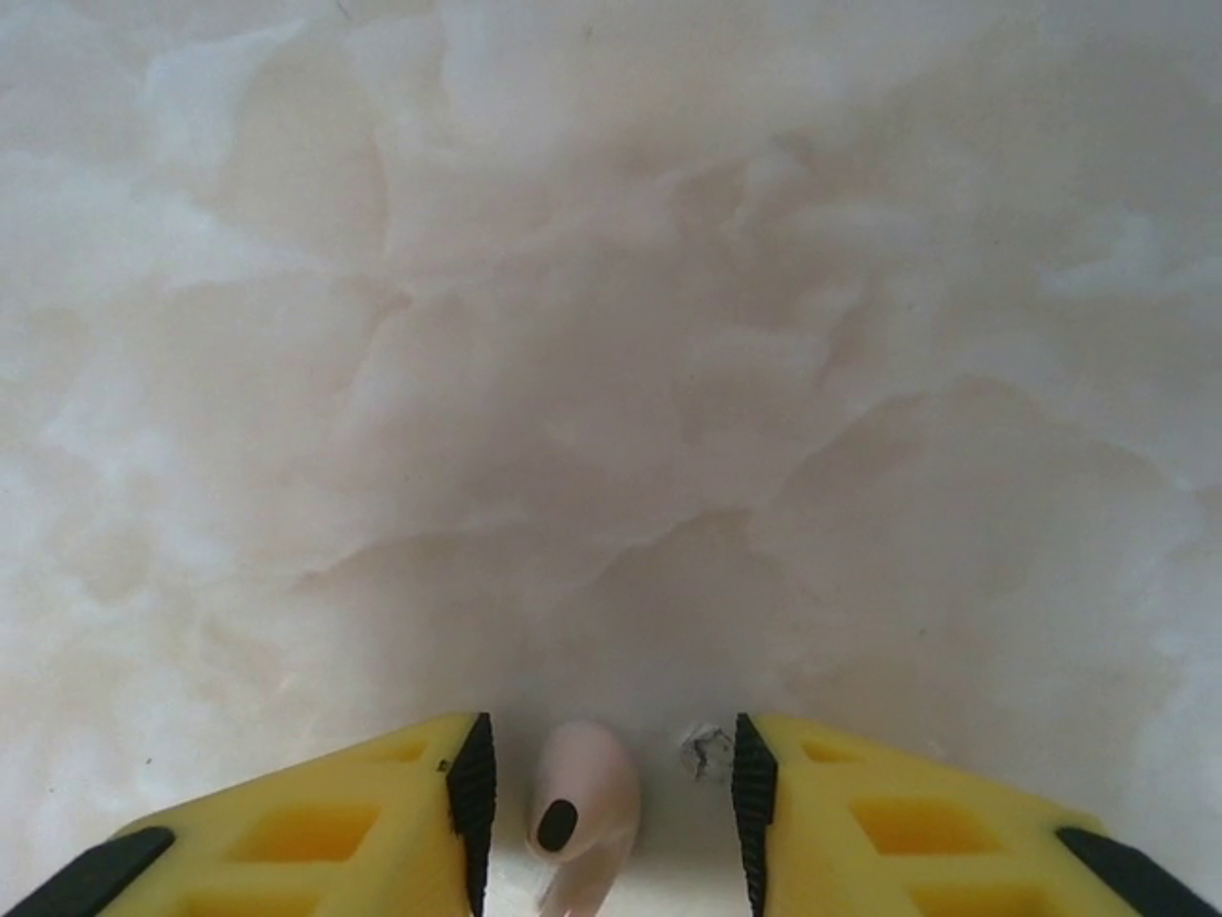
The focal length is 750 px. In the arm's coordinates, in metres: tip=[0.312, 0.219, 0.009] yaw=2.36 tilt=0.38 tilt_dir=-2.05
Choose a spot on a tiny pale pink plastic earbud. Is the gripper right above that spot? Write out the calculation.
Tiny pale pink plastic earbud: at (587, 784)
Where the gripper would land: (616, 750)
Error right in the image: about -0.003 m
Error up in the image: about -0.001 m
Image right, in the arm's axes = (cos(yaw), sin(yaw)) = (cos(2.36), sin(2.36)) = (-0.710, 0.704)
Image up, in the arm's axes = (-sin(yaw), cos(yaw)) = (-0.704, -0.710)
Move = error right * image right + error up * image up = -0.003 * (-0.710, 0.704) + (-0.001) * (-0.704, -0.710) = (0.003, -0.001) m
Target = tip + move = (0.312, 0.219) + (0.003, -0.001) = (0.315, 0.218) m
Length of the move = sqrt(0.003^2 + (-0.001)^2) = 0.003 m
Lined up (within 0.02 m)? 0.003 < 0.02, so yes
